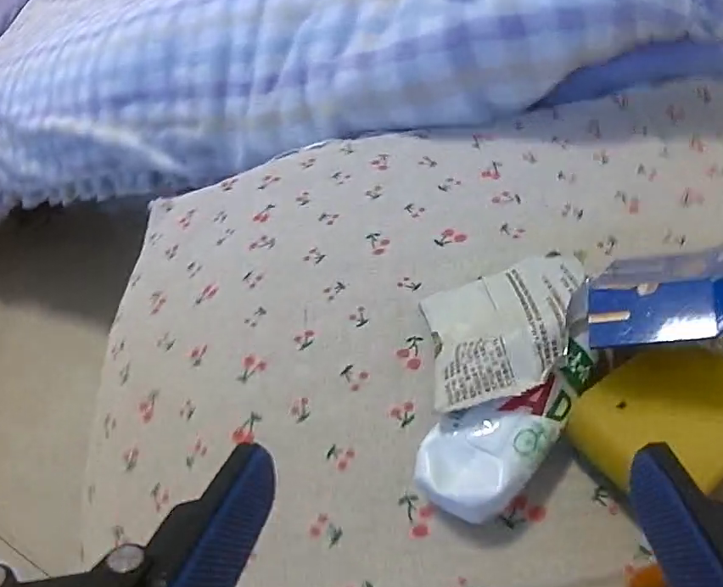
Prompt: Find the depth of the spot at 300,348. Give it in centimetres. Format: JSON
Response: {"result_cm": 26}

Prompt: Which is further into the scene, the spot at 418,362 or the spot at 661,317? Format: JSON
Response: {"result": "spot at 418,362"}

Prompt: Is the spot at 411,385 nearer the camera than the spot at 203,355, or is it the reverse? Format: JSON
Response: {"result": "spot at 411,385"}

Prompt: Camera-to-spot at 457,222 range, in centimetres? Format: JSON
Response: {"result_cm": 30}

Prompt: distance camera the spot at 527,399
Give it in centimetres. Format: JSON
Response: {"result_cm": 18}

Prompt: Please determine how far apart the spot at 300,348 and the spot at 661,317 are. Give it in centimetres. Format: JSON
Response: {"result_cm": 17}

